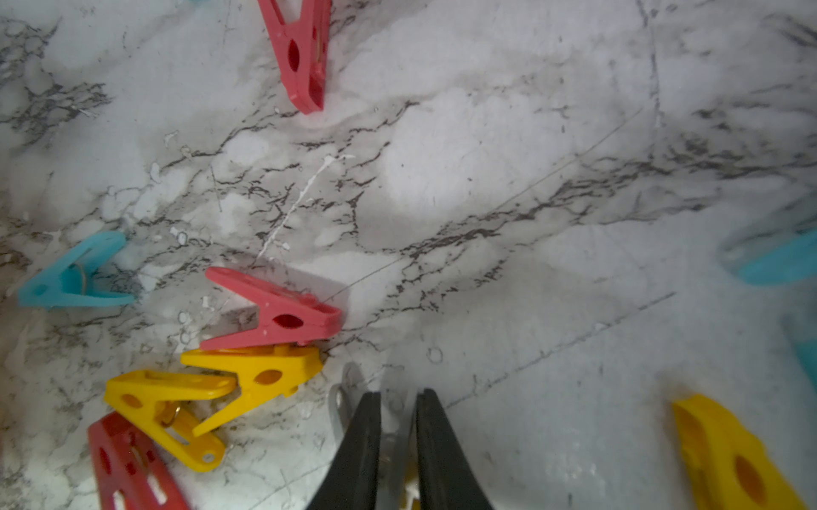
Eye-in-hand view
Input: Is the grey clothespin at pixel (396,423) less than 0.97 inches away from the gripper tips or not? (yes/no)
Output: Yes
